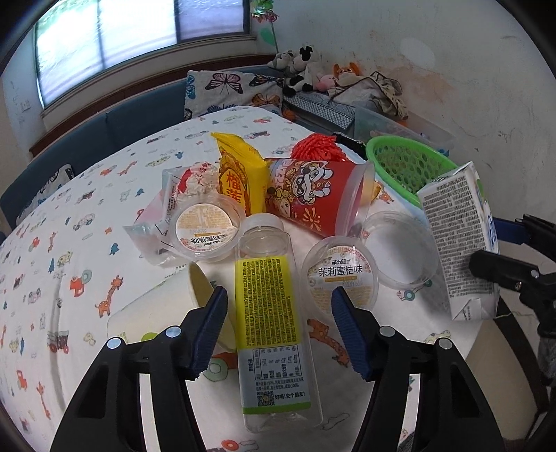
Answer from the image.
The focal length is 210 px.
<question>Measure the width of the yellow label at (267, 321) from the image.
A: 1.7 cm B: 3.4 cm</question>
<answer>B: 3.4 cm</answer>
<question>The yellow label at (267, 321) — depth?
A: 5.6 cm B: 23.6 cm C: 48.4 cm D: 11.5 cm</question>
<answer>D: 11.5 cm</answer>
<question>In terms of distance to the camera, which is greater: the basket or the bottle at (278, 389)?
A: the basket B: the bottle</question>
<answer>A: the basket</answer>
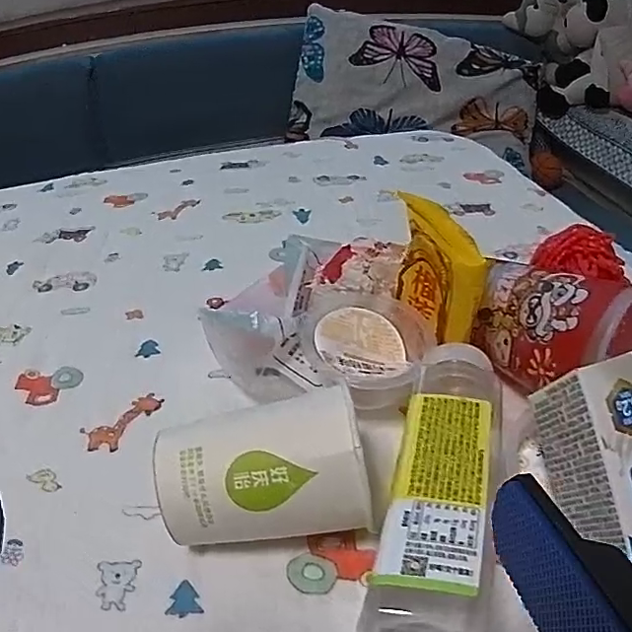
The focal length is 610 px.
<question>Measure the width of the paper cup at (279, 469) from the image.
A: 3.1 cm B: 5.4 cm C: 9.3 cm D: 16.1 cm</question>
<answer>B: 5.4 cm</answer>
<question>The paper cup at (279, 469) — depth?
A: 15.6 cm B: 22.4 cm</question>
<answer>B: 22.4 cm</answer>
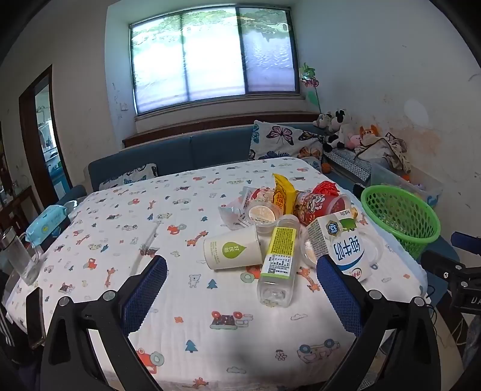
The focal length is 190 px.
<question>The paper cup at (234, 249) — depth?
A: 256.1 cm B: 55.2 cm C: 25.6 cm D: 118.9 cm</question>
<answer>C: 25.6 cm</answer>
